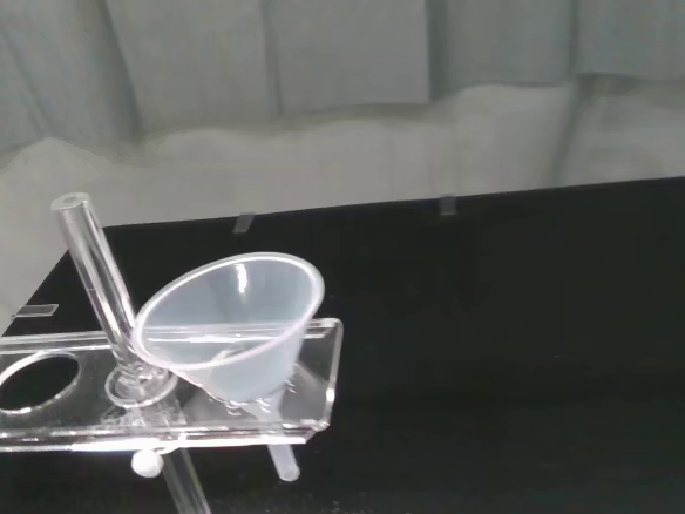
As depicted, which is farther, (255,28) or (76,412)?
(255,28)

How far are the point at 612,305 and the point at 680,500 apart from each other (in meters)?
0.211

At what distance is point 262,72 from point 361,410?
695 mm

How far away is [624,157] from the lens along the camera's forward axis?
3.901 feet

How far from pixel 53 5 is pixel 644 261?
93.1 cm

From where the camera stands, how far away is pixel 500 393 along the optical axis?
575 millimetres

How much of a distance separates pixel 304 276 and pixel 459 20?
0.821 meters

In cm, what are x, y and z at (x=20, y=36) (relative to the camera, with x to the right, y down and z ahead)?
(-51.4, -35.2, 115.3)

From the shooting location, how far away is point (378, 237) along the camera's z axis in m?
0.812

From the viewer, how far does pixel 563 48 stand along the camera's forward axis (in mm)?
1075

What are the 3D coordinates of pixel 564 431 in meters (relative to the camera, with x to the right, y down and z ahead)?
(0.164, 0.129, 0.533)

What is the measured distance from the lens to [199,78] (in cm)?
114.8

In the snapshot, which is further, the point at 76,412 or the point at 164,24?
the point at 164,24

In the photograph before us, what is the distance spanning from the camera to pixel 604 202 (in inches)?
31.41

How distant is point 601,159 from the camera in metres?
1.193

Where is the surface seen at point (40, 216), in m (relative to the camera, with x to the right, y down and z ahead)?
(-0.578, -0.078, 1.384)

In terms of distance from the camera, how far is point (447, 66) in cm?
110.4

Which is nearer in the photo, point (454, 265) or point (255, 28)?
point (454, 265)

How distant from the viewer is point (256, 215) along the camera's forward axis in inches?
35.87

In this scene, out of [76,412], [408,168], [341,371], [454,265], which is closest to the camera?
[76,412]

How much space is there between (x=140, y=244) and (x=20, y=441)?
0.571 metres

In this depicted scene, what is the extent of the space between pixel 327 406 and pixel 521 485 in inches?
9.20

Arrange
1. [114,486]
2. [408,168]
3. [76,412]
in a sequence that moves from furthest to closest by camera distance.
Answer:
[408,168], [114,486], [76,412]
